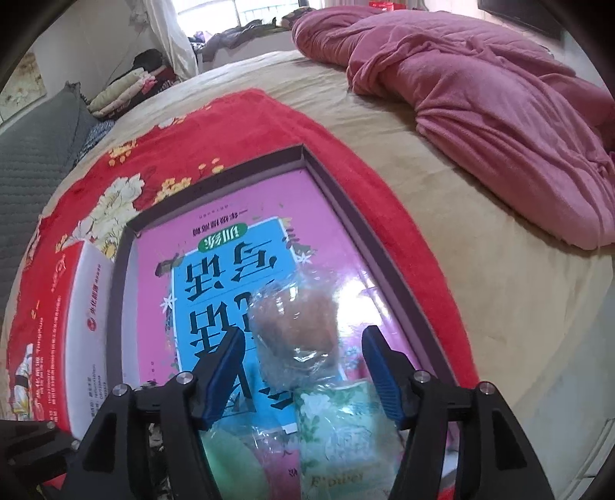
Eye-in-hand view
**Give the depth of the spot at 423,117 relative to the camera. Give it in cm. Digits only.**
24.5

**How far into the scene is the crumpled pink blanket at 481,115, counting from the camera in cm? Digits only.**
16.5

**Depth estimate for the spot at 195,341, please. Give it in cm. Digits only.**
16.0

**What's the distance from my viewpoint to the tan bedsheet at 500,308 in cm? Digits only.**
14.1

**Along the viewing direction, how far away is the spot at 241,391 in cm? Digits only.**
13.7

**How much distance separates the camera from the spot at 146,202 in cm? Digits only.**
28.4

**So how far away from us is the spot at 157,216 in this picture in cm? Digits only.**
22.5

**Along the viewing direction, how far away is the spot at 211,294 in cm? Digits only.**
17.9

